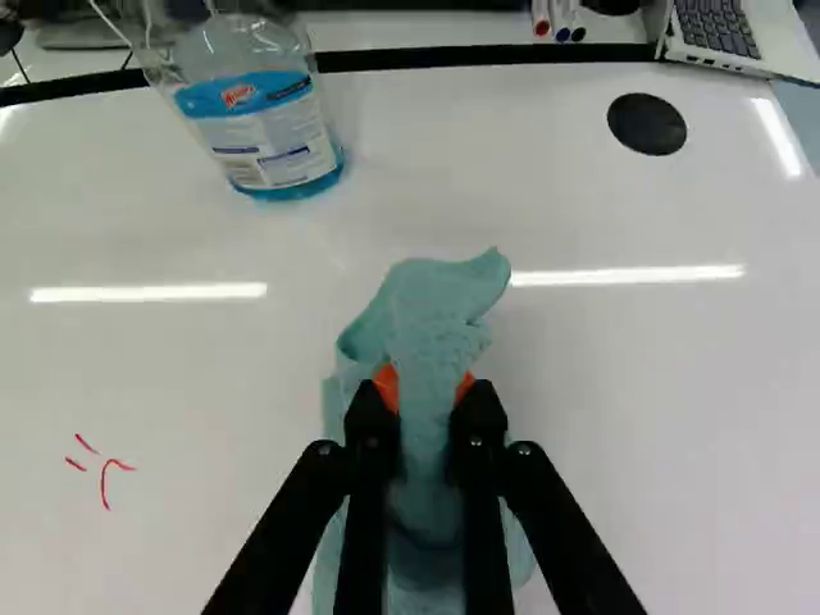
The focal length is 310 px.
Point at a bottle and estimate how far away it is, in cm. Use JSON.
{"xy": [235, 67], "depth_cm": 19.3}
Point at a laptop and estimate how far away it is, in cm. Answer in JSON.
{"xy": [750, 37], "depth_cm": 35.6}
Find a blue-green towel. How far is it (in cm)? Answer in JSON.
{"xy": [423, 326], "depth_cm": 14.2}
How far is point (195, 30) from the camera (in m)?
0.18
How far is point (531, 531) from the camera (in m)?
0.11
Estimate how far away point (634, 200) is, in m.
0.31
